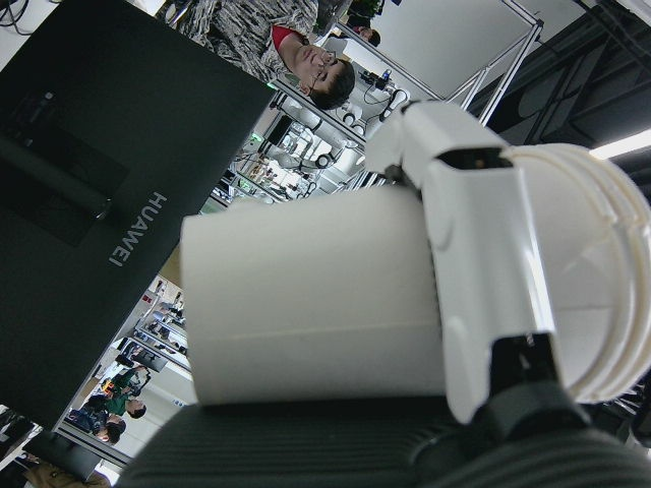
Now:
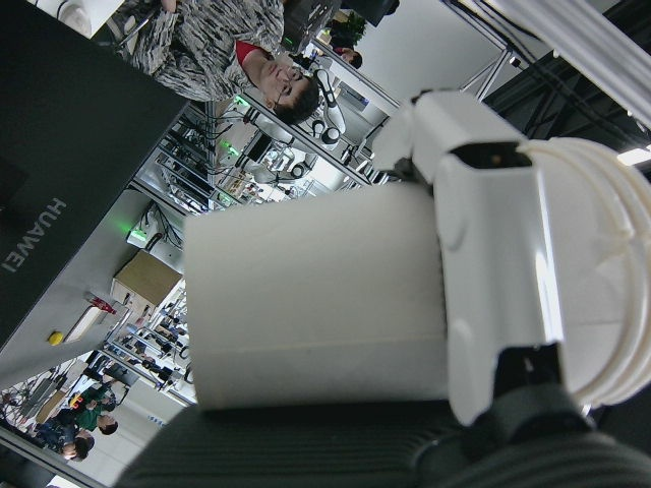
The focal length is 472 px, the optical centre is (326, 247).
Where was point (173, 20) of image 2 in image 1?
[212, 7]
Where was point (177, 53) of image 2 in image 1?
[214, 40]
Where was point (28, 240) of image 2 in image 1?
[133, 234]
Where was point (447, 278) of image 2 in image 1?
moved
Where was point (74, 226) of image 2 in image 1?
[175, 219]
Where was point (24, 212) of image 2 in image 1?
[127, 207]
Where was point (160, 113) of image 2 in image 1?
[248, 105]
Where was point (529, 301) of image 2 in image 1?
moved
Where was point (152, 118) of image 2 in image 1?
[241, 110]
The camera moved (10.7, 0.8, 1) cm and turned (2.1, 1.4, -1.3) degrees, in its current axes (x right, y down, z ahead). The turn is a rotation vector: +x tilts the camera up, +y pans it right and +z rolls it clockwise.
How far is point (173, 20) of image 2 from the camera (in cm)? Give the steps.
Match in image 1: (212, 7)
Lens distortion: small
Corrected for the turn = (212, 7) rotated by (-2.1, -1.4, 1.3) degrees = (207, 24)
Disparity in x = 207 - 173 = 34 px
Pixels from centre = 207 - 326 = -119 px
Depth = (focal length * move right - pixels from centre * move ahead) / disparity = (472 * 10.7 - (-119) * 1) / 34 = (5050.4 - (-119)) / 34 = 5169.4 / 34 = 152.0 cm
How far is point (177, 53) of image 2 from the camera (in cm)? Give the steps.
Match in image 1: (214, 40)
Lens distortion: small
Corrected for the turn = (214, 40) rotated by (-2.1, -1.4, 1.3) degrees = (208, 57)
Disparity in x = 208 - 177 = 31 px
Pixels from centre = 208 - 326 = -118 px
Depth = (focal length * move right - pixels from centre * move ahead) / disparity = (472 * 10.7 - (-118) * 1) / 31 = (5050.4 - (-118)) / 31 = 5168.4 / 31 = 166.7 cm
